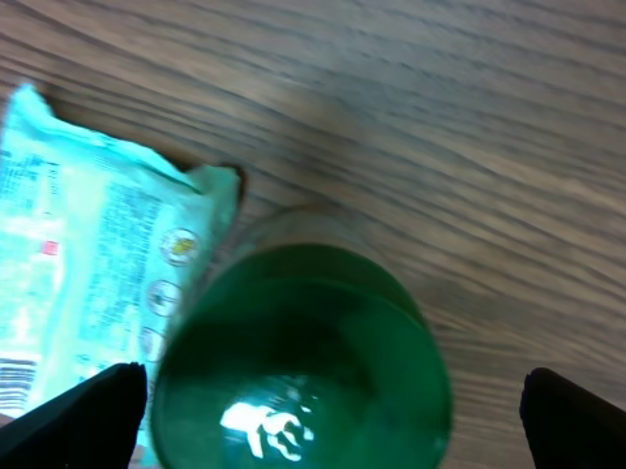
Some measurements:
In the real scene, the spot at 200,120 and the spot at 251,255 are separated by eight centimetres, point to point.
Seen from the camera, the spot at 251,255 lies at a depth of ten centimetres.
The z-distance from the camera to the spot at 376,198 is sixteen centimetres.
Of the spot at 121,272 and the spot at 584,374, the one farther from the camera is the spot at 584,374.
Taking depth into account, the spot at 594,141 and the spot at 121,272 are eighteen centimetres apart.
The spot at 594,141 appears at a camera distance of sixteen centimetres.
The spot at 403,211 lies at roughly sixteen centimetres from the camera.
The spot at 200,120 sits sixteen centimetres from the camera.
